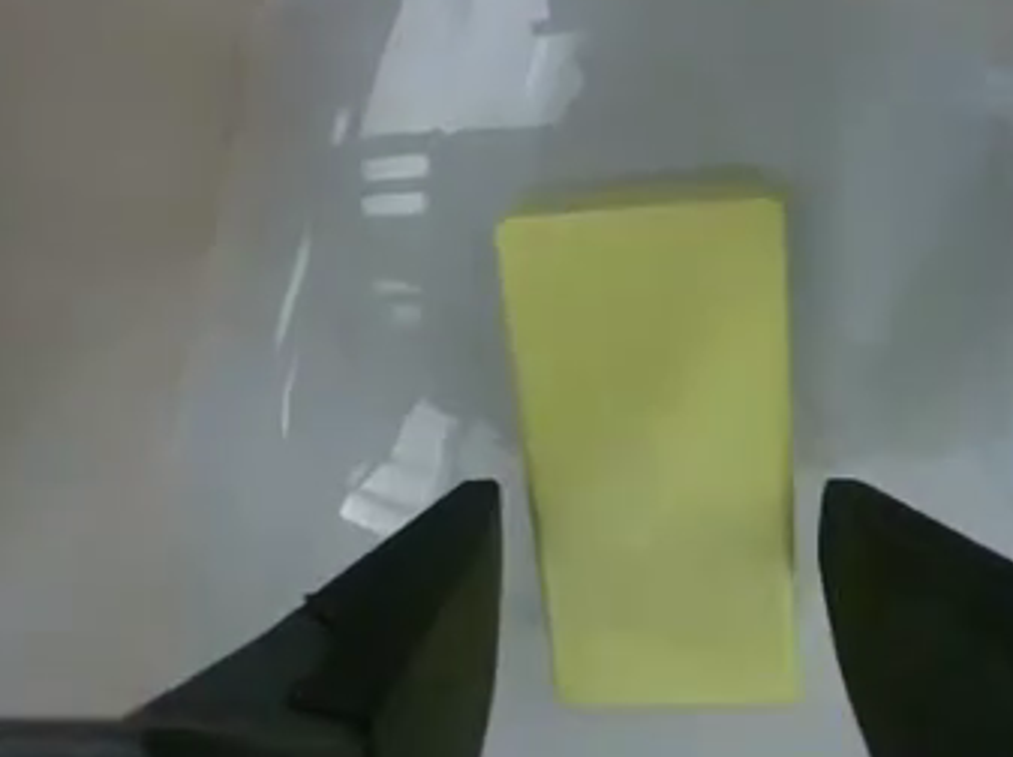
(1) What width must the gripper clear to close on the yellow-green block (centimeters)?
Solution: roughly 2.7 cm
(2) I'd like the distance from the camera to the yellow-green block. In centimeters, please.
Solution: roughly 9.9 cm
